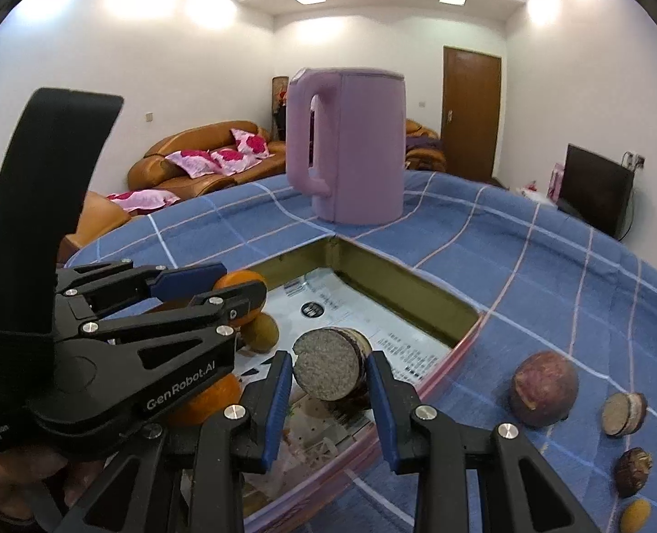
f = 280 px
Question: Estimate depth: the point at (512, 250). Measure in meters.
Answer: Approximately 0.30 meters.

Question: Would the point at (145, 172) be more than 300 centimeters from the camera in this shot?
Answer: Nope.

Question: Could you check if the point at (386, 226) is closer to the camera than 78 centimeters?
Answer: Yep.

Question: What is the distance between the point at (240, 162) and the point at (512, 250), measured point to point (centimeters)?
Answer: Approximately 247 centimeters.

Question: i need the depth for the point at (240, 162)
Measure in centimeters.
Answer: Approximately 235 centimeters.

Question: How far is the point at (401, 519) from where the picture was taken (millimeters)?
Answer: Approximately 91 millimeters.

